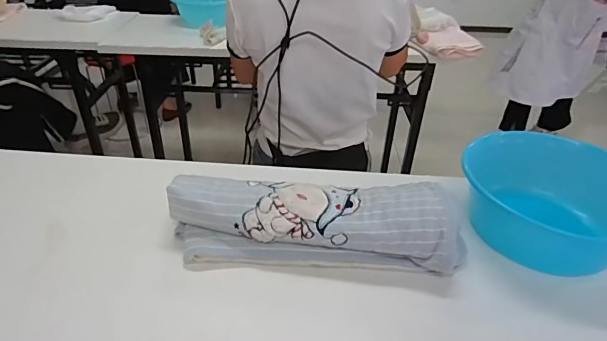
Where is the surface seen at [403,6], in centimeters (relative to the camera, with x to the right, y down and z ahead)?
(21.4, -35.1, 88.2)

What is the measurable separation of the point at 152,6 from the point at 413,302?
1.984 metres

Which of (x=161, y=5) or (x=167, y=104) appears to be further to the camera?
(x=167, y=104)

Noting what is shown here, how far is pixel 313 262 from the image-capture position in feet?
1.780

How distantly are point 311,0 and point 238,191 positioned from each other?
0.447m

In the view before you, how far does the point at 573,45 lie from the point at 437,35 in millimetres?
1108

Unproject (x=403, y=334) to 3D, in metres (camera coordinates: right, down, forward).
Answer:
(0.138, 0.227, 0.558)

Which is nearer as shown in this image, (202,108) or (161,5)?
(161,5)

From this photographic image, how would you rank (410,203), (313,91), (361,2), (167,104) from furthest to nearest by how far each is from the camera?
(167,104), (313,91), (361,2), (410,203)

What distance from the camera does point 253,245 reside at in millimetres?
540

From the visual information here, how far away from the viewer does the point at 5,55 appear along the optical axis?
53.13 inches

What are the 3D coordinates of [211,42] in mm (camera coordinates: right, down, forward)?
(-300, -417, 1311)

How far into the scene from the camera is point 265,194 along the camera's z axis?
0.551 metres

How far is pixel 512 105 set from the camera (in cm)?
238.0

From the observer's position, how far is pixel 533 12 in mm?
2052

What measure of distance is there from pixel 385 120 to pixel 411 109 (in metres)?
0.348

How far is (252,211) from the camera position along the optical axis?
534 mm

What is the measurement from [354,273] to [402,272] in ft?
0.210

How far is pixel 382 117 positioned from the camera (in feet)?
6.039

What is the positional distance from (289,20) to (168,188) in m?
0.444

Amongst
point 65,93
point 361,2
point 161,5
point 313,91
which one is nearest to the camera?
point 361,2

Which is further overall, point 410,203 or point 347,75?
point 347,75

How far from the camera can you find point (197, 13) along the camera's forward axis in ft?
4.810
